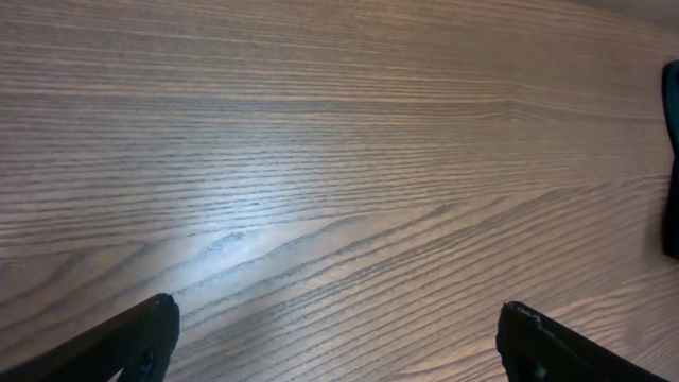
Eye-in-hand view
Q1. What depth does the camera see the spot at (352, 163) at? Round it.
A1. 11 in, roughly.

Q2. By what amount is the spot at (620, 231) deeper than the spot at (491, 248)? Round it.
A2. The spot at (620, 231) is farther by 4 in.

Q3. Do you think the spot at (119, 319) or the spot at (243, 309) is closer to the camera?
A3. The spot at (119, 319) is nearer the lens.

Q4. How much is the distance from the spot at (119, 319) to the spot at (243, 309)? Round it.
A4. 6 in or so.

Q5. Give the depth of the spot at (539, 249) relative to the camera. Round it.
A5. About 14 in from the camera.

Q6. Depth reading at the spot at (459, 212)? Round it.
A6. Roughly 12 in.

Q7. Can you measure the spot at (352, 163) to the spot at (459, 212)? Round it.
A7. They're about 4 in apart.

